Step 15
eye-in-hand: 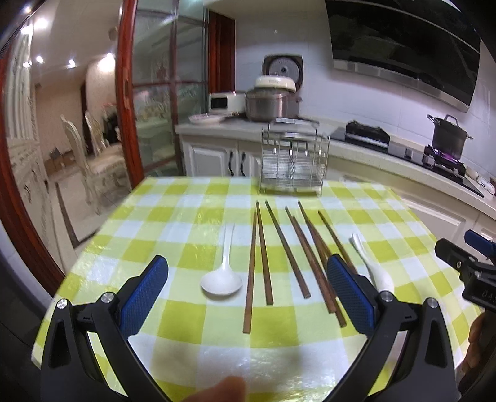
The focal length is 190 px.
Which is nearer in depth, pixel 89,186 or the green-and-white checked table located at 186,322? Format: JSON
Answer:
{"answer": "green-and-white checked table located at 186,322"}
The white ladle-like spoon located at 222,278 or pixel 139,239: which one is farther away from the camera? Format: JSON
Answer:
{"answer": "pixel 139,239"}
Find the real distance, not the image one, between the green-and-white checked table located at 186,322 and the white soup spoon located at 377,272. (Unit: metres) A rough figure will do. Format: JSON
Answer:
{"answer_m": 0.29}
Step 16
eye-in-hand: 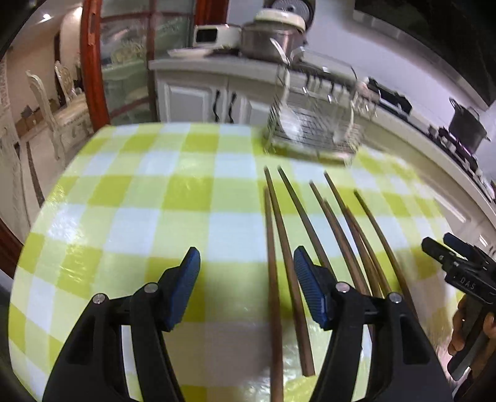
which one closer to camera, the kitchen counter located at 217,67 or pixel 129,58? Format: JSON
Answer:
{"answer": "kitchen counter located at 217,67"}
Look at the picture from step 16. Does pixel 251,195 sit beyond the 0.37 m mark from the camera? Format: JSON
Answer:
{"answer": false}
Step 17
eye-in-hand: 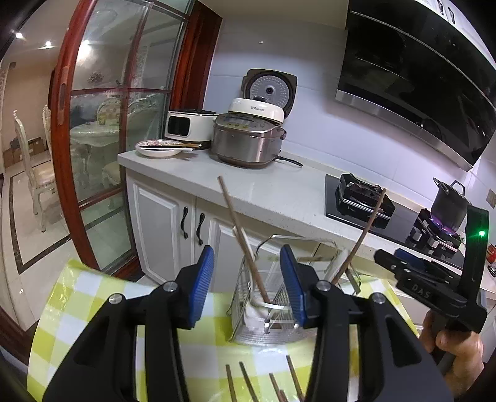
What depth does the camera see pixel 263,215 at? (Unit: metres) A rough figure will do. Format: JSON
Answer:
{"answer_m": 0.47}
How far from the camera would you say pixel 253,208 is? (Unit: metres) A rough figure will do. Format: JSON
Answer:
{"answer_m": 0.47}
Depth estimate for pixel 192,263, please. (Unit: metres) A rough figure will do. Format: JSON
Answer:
{"answer_m": 0.70}
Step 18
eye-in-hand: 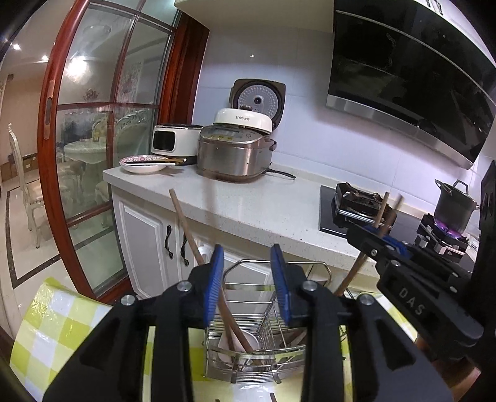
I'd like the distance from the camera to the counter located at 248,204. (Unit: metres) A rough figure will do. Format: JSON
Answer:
{"answer_m": 0.51}
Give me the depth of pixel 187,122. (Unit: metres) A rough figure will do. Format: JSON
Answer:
{"answer_m": 1.00}
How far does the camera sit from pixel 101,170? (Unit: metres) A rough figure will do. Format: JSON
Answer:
{"answer_m": 0.70}
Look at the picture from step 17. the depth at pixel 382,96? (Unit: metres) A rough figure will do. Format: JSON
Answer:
{"answer_m": 0.57}
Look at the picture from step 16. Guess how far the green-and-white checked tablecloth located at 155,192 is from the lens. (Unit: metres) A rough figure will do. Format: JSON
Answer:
{"answer_m": 0.21}
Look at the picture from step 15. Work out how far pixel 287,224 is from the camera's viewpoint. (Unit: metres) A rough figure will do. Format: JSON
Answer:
{"answer_m": 0.36}
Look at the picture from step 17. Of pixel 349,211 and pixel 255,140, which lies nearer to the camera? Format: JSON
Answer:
{"answer": "pixel 349,211"}
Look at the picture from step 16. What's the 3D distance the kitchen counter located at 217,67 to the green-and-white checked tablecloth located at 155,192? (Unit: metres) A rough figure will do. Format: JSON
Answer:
{"answer_m": 0.51}
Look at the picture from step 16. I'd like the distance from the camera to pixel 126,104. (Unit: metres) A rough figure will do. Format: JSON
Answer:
{"answer_m": 0.73}
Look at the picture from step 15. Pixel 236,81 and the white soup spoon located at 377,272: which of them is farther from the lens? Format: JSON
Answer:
{"answer": "pixel 236,81"}
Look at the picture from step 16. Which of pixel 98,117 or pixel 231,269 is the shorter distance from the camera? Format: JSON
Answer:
{"answer": "pixel 231,269"}
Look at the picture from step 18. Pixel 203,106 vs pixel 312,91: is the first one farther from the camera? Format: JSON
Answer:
{"answer": true}
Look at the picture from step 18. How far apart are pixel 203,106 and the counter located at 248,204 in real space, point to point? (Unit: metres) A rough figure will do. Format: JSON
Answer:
{"answer_m": 0.78}
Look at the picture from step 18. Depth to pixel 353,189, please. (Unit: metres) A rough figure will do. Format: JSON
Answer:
{"answer_m": 0.61}
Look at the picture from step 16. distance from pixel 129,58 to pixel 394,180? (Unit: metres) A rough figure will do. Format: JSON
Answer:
{"answer_m": 1.11}
